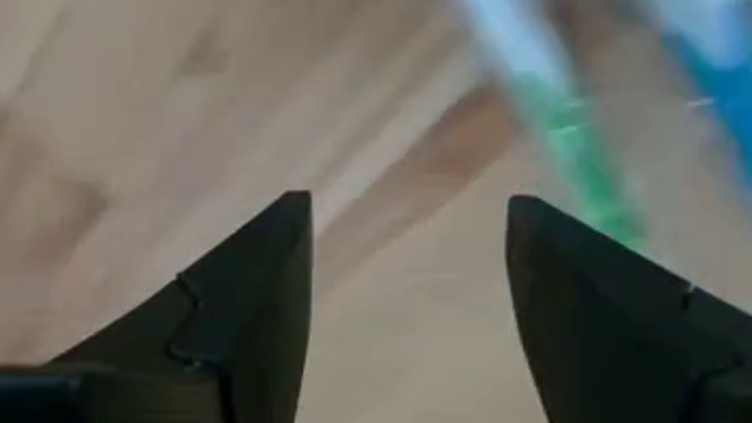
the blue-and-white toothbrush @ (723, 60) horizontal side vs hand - right
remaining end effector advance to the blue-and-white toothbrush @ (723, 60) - 4 cm
